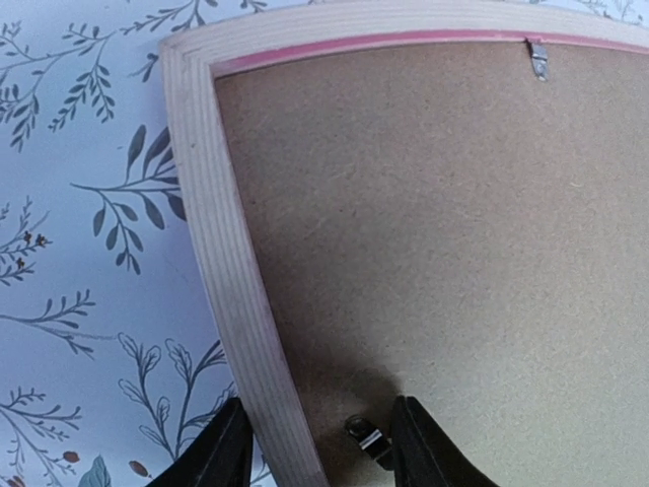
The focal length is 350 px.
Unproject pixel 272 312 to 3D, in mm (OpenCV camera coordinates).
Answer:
(-14, 21, 96)

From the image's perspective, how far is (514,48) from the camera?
0.361ft

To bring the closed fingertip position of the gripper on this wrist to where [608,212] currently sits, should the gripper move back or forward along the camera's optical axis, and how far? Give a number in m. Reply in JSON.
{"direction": "forward", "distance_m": 0.018}

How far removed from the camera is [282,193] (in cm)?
9.7

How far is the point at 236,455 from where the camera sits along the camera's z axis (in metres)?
0.075

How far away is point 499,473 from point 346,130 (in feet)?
0.463

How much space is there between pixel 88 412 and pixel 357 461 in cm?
9.6

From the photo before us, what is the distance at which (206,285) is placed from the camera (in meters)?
0.083

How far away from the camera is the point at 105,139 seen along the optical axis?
3.84 inches

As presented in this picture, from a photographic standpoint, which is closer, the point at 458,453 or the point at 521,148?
the point at 458,453

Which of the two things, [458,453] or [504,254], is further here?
[504,254]

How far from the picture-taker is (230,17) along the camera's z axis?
0.103 metres

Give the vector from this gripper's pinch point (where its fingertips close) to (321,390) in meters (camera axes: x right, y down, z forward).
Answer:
(0.000, -0.006, 0.003)

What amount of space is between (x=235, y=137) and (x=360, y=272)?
0.054 m

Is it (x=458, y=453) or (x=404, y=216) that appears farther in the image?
(x=404, y=216)

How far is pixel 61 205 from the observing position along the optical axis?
95 mm

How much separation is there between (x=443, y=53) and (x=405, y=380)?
111mm

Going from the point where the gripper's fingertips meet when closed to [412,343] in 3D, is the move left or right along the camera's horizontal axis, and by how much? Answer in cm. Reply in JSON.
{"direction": "right", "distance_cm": 2.7}

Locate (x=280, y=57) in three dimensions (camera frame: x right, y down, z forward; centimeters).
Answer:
(-1.3, -5.5, 9.5)

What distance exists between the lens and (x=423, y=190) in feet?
0.335

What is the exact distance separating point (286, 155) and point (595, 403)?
0.166m

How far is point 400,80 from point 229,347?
0.095 m

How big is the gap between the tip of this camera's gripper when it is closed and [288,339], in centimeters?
2.5

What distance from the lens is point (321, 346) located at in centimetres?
9.7

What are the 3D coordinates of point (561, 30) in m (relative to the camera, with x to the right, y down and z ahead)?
(0.110, -0.096, 0.113)
